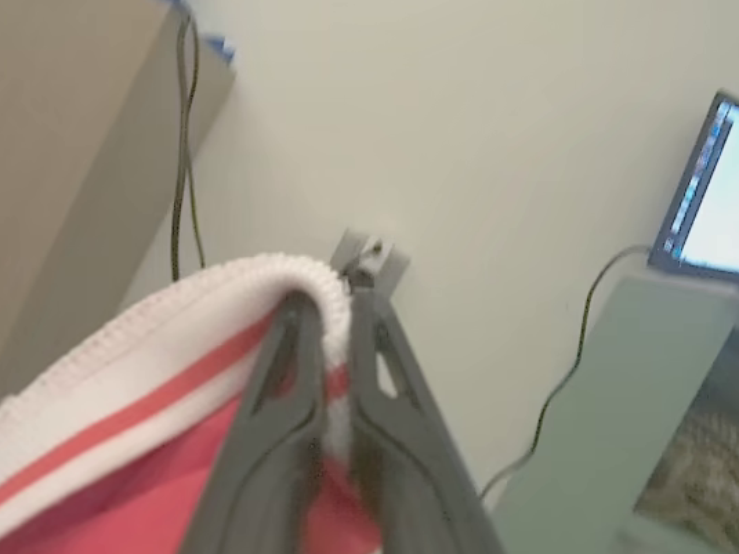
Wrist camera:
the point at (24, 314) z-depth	59.8 cm
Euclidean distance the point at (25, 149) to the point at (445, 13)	51.8 cm
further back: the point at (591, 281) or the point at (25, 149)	The point at (591, 281)
